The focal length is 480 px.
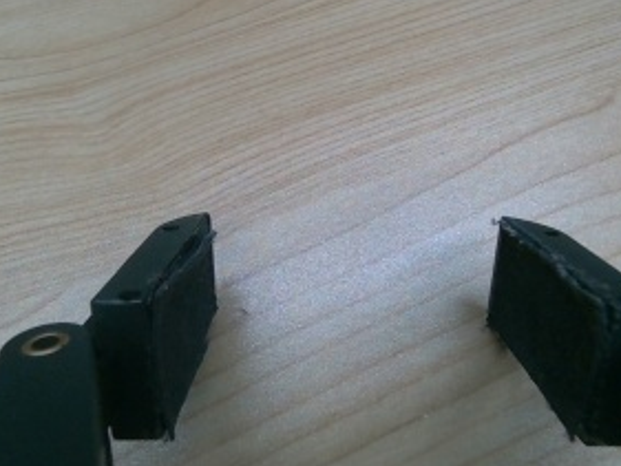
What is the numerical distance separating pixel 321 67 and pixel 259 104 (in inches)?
0.93

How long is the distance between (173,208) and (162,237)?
0.122ft

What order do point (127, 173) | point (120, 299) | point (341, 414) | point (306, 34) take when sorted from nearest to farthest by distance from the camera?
point (120, 299) → point (341, 414) → point (127, 173) → point (306, 34)

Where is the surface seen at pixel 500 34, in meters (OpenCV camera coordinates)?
(0.061, -0.064, 0.152)

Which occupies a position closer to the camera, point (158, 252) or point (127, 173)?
point (158, 252)

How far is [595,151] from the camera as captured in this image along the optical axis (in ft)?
0.425

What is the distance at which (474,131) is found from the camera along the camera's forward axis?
133 millimetres

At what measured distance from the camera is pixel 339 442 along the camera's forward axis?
0.095 m

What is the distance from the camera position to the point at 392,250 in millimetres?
115

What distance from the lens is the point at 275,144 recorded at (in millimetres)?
130

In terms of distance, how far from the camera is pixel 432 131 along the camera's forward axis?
0.434 ft

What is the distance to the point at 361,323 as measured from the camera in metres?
0.106

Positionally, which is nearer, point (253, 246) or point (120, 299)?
point (120, 299)

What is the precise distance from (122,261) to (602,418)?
98 millimetres

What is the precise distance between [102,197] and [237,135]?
3.9 cm

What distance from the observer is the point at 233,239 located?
0.380 feet

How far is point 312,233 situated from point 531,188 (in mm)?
58

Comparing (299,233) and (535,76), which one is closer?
(299,233)

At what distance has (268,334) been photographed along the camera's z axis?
105 mm

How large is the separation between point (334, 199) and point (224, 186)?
0.094ft

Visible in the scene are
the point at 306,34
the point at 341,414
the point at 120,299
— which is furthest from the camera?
the point at 306,34

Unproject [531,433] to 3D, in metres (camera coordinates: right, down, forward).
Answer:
(0.044, 0.040, 0.095)

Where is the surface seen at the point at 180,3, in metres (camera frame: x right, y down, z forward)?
(-0.044, -0.077, 0.158)
